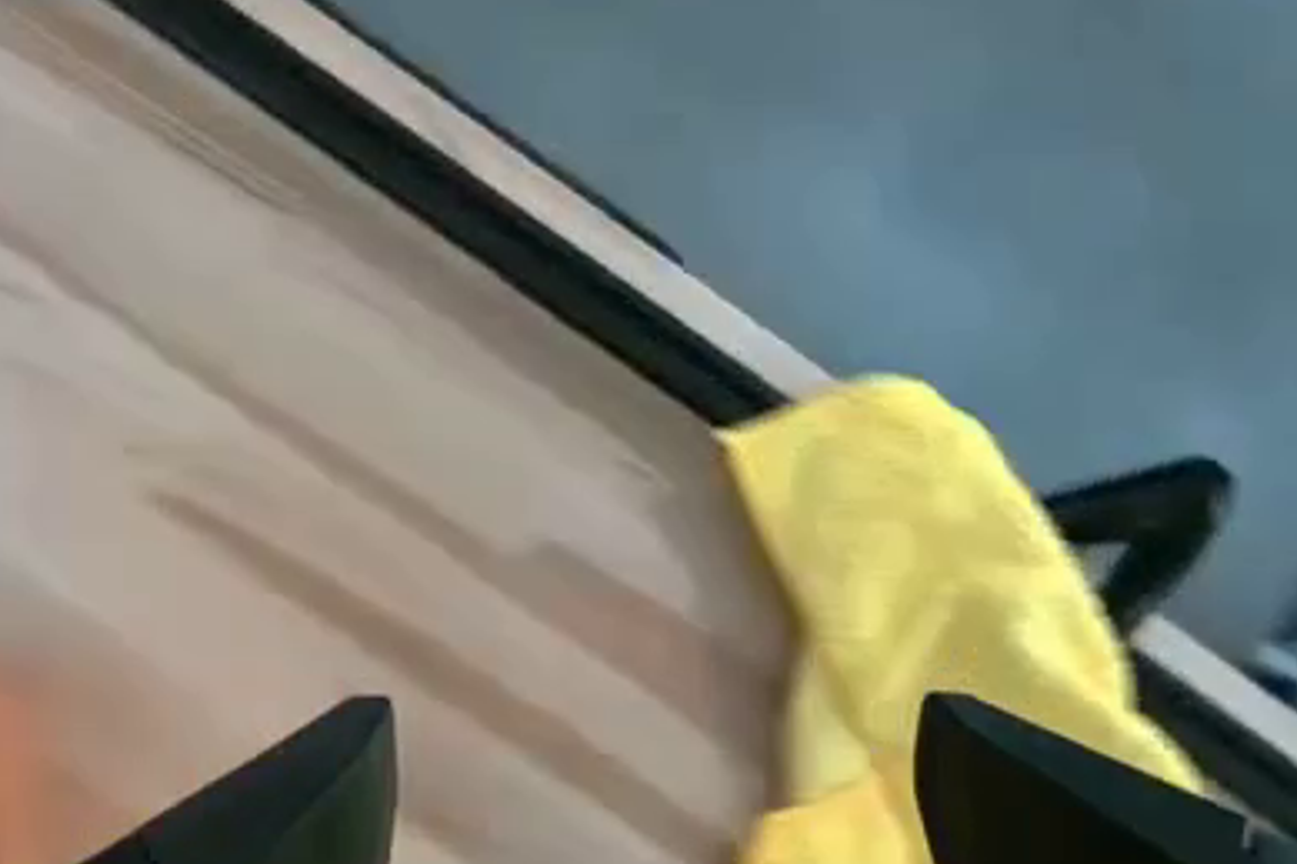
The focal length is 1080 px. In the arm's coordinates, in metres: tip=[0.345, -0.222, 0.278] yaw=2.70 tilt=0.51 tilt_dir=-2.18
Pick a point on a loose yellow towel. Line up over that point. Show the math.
Loose yellow towel: at (921, 635)
Spot straight below the gripper: (523, 723)
Offset right in the picture ≈ 0.135 m
Offset up in the picture ≈ 0.031 m
Picture right, in the arm's axes = (cos(yaw), sin(yaw)) = (cos(2.70), sin(2.70)) = (-0.904, 0.427)
Picture up, in the arm's axes = (-sin(yaw), cos(yaw)) = (-0.427, -0.904)
Move = offset right * picture right + offset up * picture up = 0.135 * (-0.904, 0.427) + 0.031 * (-0.427, -0.904) = (-0.135, 0.030) m
New position = tip + move = (0.345, -0.222) + (-0.135, 0.030) = (0.210, -0.192) m
Distance to move = sqrt((-0.135)^2 + 0.030^2) = 0.138 m
Lined up already (within 0.02 m)? 0.138 >= 0.02, so no
